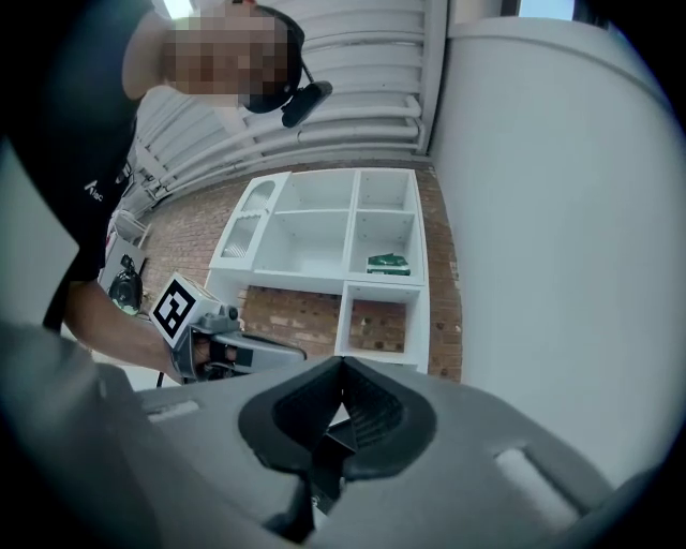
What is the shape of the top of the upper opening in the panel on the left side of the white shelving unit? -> Arched, or rounded
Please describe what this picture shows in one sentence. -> A wide-angle view from a gripper shows a person in dark clothing and a cap holding a grey device beside a white shelving unit, with a green item resting in one of its compartments.
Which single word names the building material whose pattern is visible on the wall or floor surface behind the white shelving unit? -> Brick
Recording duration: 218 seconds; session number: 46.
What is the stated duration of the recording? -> 218 seconds
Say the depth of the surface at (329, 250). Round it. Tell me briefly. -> The camera depth at the surface at (329, 250) is 93 centimeters.
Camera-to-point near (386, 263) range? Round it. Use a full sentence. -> From where the picture was taken, the point near (386, 263) is about 61 centimeters away.
